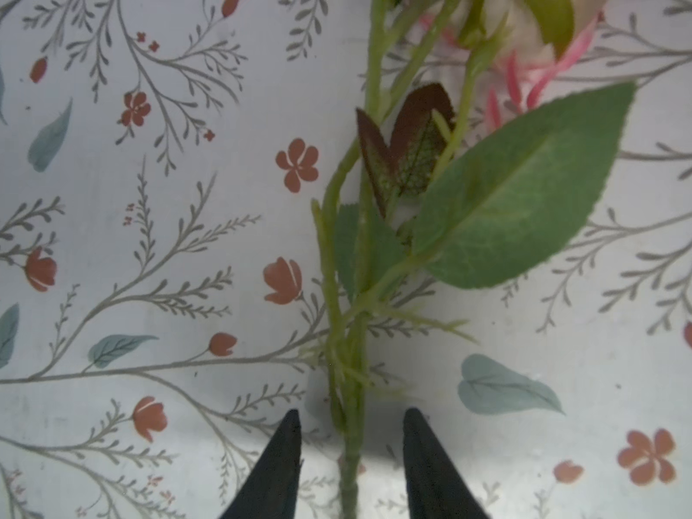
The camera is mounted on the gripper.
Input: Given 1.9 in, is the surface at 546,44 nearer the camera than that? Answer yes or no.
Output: No
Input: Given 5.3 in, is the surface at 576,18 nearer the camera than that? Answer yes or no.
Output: Yes
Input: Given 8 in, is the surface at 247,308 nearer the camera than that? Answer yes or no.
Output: Yes
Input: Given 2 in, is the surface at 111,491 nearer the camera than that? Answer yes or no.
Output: No
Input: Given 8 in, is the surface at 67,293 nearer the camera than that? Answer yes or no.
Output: Yes
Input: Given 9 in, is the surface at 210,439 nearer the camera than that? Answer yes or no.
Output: Yes
